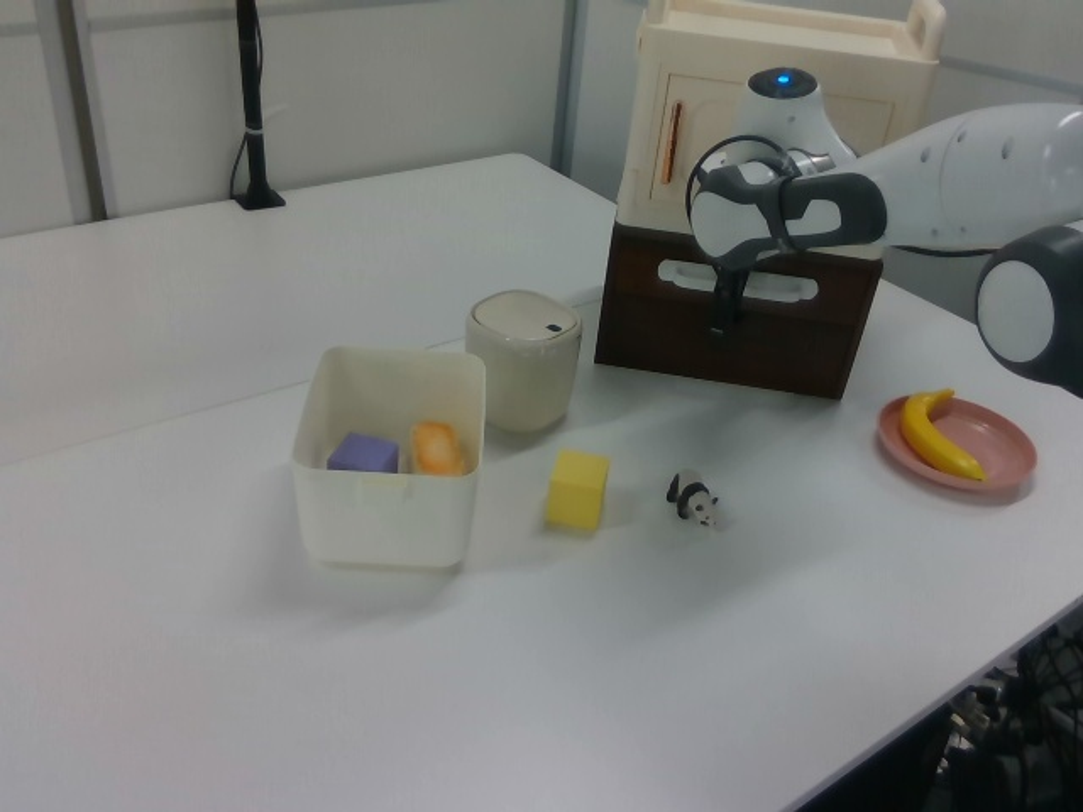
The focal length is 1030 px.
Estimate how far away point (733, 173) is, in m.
0.995
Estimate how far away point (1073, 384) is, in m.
0.663
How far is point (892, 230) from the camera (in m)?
0.837
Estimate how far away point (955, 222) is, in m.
0.791
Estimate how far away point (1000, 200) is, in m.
0.741
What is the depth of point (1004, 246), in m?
0.778
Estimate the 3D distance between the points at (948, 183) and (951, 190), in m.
0.006
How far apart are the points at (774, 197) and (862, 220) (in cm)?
10.1
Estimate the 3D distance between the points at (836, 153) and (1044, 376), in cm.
40.8
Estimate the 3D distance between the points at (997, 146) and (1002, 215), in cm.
5.0
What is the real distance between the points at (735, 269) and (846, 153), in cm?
22.1
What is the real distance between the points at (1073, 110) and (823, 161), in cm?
30.6
